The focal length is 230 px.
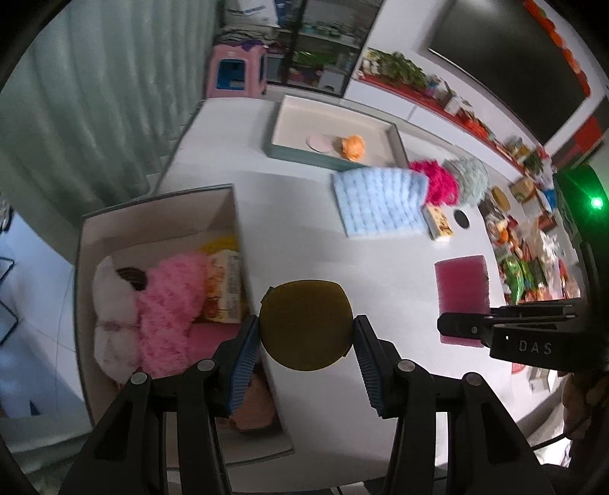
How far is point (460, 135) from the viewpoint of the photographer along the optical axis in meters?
1.519

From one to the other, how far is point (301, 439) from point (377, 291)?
0.242 meters

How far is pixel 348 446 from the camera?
0.795 ft

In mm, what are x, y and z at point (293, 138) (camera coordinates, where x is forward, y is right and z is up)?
(431, -27, 246)

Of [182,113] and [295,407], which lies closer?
[295,407]

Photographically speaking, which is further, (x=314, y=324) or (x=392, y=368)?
(x=314, y=324)

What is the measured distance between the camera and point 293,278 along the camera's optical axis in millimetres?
323

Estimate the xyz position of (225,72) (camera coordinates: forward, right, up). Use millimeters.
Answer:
(1181, -572, 1310)

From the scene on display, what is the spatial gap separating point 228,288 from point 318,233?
18.2 cm

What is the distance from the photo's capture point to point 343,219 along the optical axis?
1.252ft

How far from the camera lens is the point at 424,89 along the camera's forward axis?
1.378m

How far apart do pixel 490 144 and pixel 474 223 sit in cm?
196.2

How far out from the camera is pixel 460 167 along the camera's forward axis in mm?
415

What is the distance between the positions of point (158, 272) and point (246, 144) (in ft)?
1.013

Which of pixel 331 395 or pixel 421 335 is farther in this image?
pixel 421 335

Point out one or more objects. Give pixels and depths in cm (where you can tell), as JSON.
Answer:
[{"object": "grey-green box", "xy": [244, 244]}, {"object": "white plush toy", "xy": [110, 305], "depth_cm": 16.6}, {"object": "blue quilted cloth", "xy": [381, 202], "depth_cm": 40.8}]

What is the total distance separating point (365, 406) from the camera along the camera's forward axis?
0.273 m

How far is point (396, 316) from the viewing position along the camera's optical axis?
33.7cm
